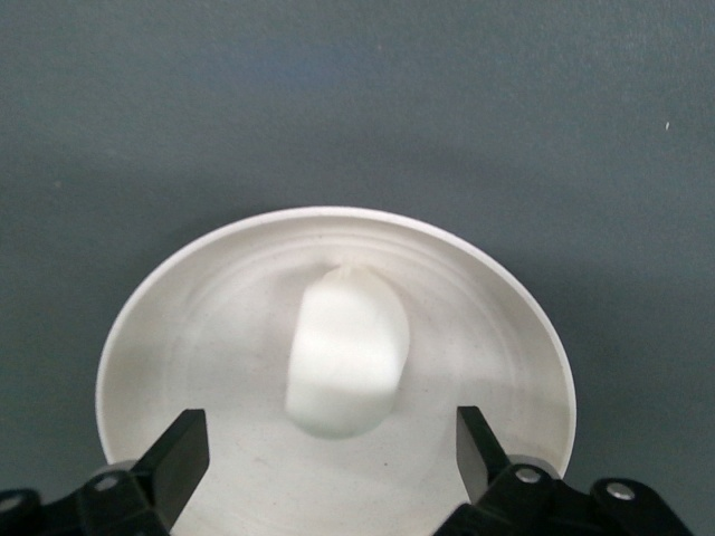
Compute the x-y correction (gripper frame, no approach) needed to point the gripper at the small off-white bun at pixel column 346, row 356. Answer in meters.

0.004 m right, 0.025 m up

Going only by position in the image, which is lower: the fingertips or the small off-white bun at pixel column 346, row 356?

The fingertips

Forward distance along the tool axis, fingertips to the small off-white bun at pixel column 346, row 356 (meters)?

About 0.022 m

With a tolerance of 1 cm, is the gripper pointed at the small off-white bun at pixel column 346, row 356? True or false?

False

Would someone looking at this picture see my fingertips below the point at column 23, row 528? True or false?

False

